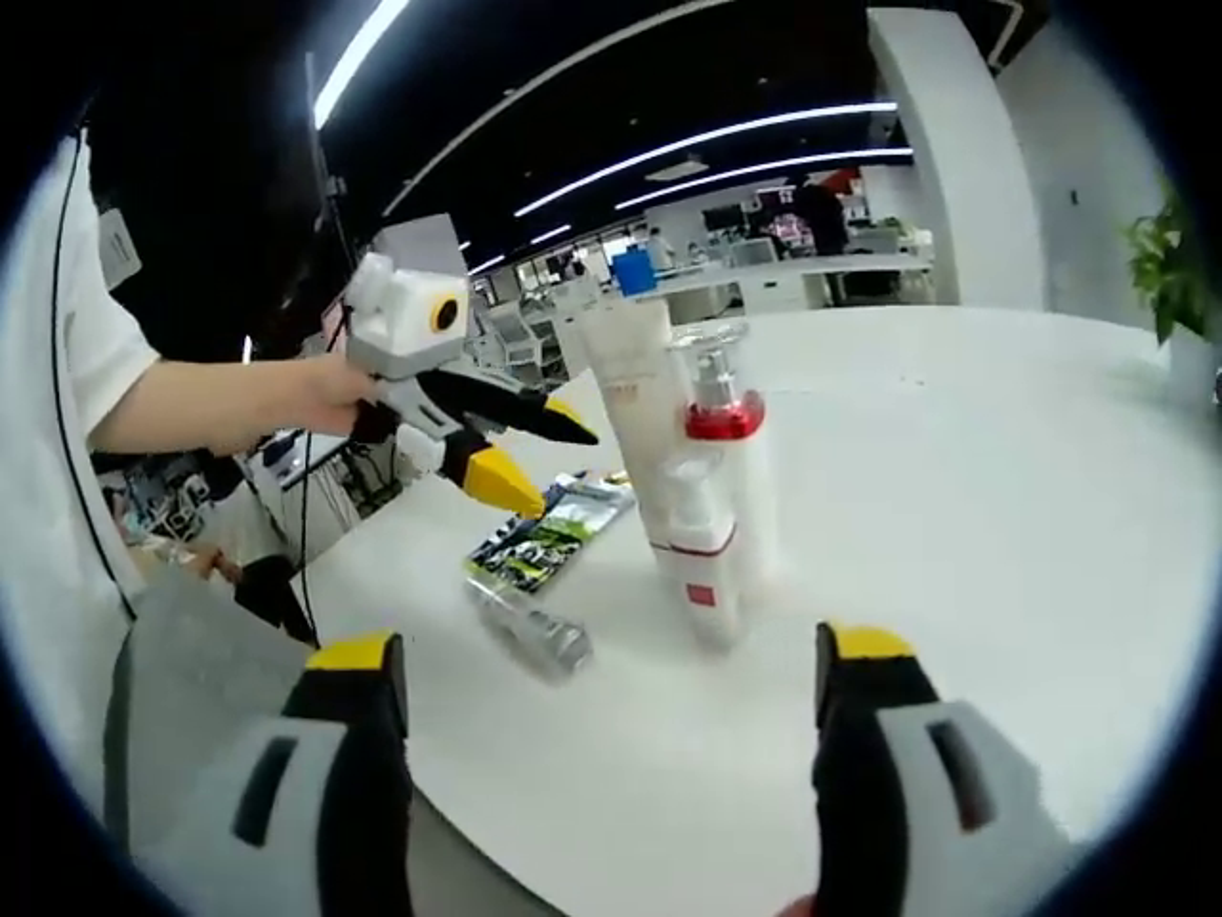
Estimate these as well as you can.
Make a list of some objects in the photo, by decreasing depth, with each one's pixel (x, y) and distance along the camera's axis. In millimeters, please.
computer monitor: [728, 216], 4257 mm
blue box: [634, 274], 2792 mm
clear plastic tube: [556, 646], 217 mm
white squeeze tube: [627, 342], 203 mm
clear bottle with red band: [722, 411], 184 mm
small white bottle: [703, 526], 172 mm

